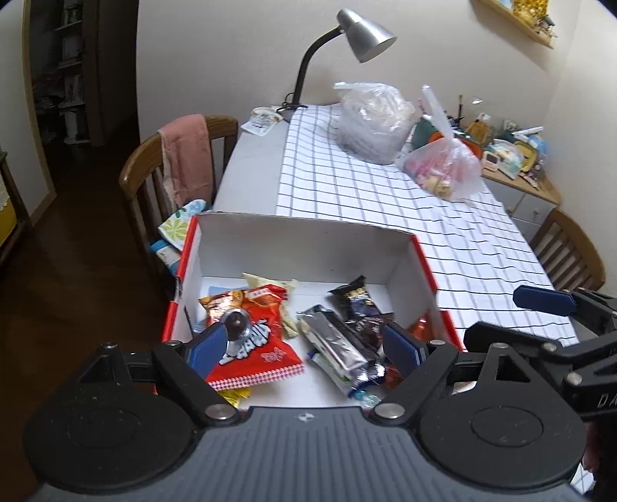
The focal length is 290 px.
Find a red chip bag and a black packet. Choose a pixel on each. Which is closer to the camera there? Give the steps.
Red chip bag: pixel (258, 356), depth ≈ 25.4 cm
Black packet: pixel (352, 297), depth ≈ 36.4 cm
Depths: 25.4 < 36.4
Answer: red chip bag
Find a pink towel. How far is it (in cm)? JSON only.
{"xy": [185, 140], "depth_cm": 66.2}
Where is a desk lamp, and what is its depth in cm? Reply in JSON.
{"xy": [369, 39], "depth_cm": 58.2}
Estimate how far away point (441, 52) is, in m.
0.802
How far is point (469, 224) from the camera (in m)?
0.612
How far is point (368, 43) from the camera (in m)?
0.588
